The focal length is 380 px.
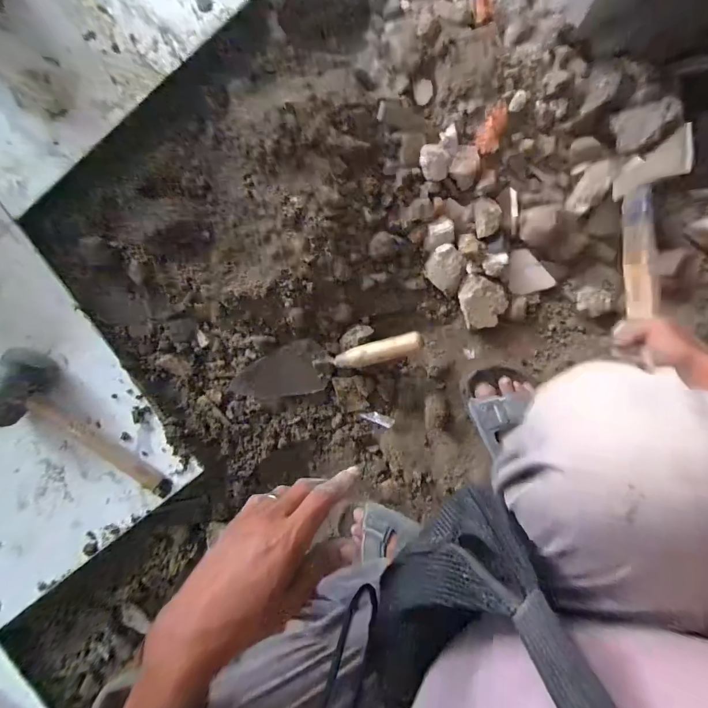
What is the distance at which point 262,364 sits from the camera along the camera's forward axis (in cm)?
61.5

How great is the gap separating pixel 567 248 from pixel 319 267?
376mm

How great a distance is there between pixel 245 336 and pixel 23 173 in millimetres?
435

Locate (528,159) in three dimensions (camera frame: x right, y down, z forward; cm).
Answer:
(25.5, -28.3, 55.1)

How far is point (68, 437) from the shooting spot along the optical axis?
2.040 ft

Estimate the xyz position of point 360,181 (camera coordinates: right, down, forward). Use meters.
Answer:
(0.009, -0.253, 0.552)

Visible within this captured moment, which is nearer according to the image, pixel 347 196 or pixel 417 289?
pixel 347 196

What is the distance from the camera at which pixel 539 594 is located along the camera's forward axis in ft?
0.731

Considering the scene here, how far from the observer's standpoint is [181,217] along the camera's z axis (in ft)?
1.953

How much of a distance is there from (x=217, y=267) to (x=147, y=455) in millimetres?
324

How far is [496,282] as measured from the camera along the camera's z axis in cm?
58.0

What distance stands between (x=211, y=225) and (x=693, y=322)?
0.757 meters

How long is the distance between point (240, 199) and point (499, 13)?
0.444 m

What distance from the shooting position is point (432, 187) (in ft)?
1.872

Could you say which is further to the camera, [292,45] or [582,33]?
[292,45]

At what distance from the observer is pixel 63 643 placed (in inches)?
26.12

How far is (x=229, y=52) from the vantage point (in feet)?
1.883

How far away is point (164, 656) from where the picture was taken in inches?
8.89

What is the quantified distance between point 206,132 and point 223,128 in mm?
31

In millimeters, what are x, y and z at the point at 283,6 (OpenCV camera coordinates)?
(-105, -519, 563)
